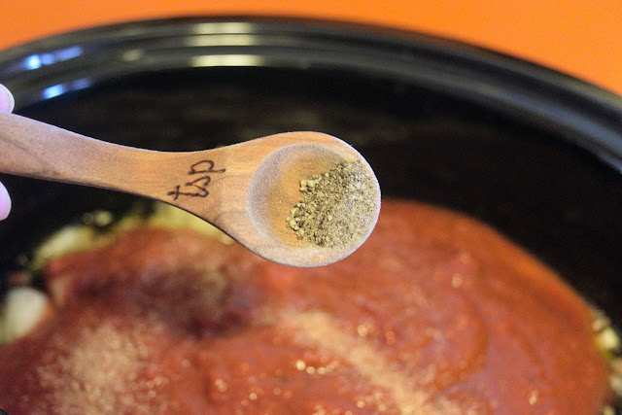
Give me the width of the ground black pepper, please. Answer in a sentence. The physical width of the ground black pepper comes out to 0.018 m.
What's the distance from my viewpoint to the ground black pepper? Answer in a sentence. The distance from the camera to the ground black pepper is 0.200 m.
